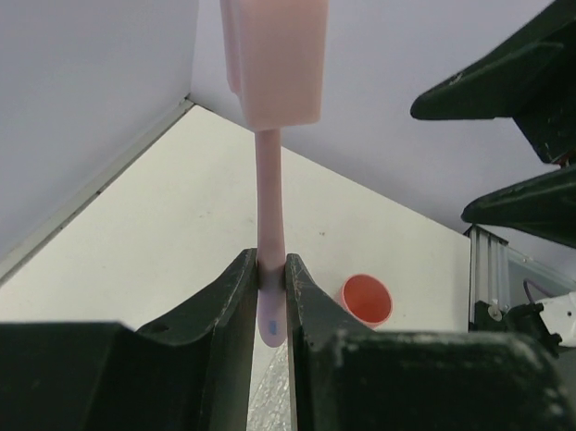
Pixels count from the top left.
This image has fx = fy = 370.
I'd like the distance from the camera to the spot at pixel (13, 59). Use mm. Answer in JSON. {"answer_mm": 405}
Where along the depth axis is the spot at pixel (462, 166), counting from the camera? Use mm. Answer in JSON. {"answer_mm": 767}
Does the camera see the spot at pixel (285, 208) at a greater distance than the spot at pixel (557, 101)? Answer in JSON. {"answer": true}
